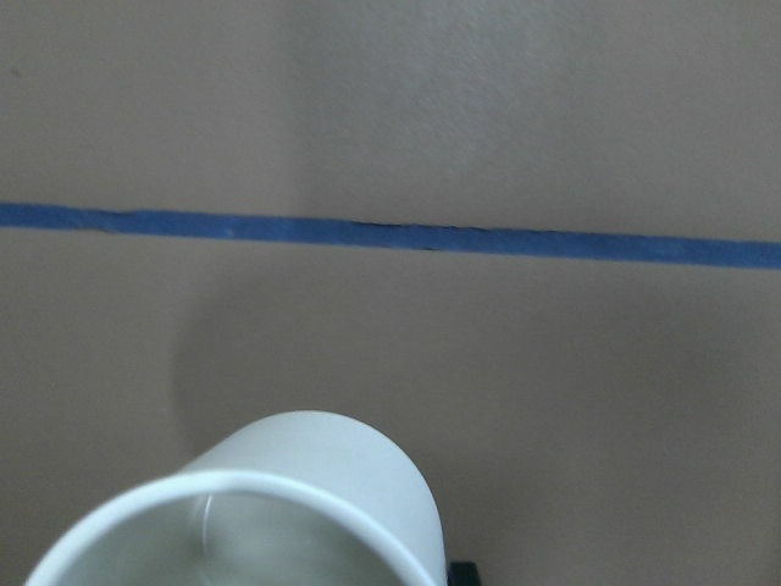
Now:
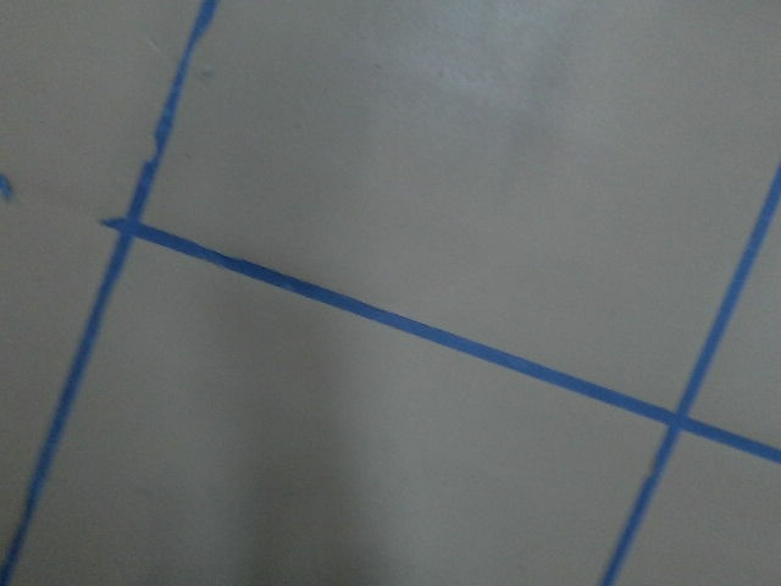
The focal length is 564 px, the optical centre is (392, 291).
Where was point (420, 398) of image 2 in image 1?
[524, 365]
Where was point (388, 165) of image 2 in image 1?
out of view
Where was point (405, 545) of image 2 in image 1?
out of view
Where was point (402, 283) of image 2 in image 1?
[431, 173]
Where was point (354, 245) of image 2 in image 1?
[331, 133]
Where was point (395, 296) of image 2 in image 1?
[426, 197]
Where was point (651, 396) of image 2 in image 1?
out of view
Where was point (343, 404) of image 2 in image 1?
[391, 414]
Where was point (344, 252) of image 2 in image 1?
[318, 148]
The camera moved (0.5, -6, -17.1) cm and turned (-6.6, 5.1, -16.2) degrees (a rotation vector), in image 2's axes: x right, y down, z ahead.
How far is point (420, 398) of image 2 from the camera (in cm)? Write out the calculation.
Match in image 1: (524, 365)
Lens distortion: small
Without the rotation = (524, 365) rotated by (6.6, -5.1, 16.2) degrees = (455, 326)
Disparity in y = 326 - 398 = -72 px
Pixels from centre = 326 - 291 = 35 px
Depth = (focal length · move down - pixels from centre · move ahead) / disparity = (564 · (-6) - 35 · (-17.1)) / (-72) = (-3384 - (-598.5)) / (-72) = -2785.5 / (-72) = 38.7 cm
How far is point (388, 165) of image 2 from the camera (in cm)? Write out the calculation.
Match in image 1: out of view, so can't triangulate
Depth ≈ 37.0 cm
